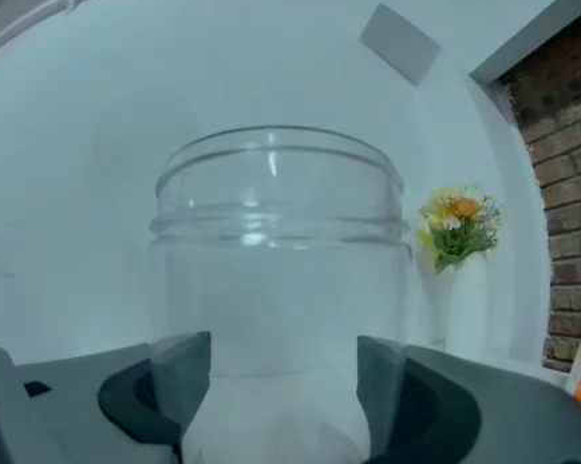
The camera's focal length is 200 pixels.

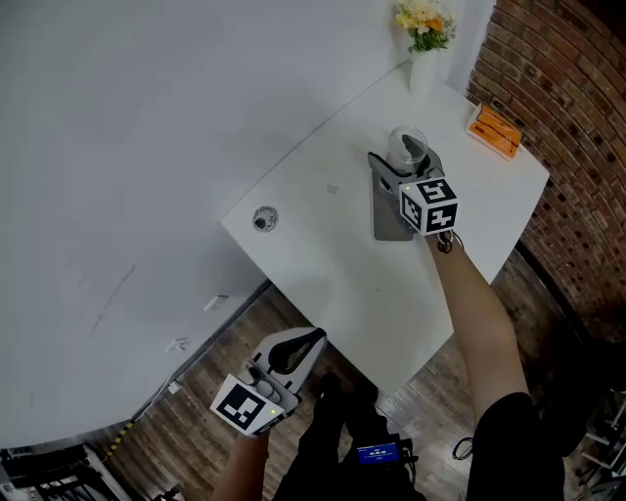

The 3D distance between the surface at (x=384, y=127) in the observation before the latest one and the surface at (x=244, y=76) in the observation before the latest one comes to 344 millimetres.
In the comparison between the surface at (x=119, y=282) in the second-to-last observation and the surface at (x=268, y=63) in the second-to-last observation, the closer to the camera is the surface at (x=119, y=282) in the second-to-last observation.
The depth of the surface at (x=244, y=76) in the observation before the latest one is 376 millimetres.
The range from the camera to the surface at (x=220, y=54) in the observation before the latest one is 374 millimetres.
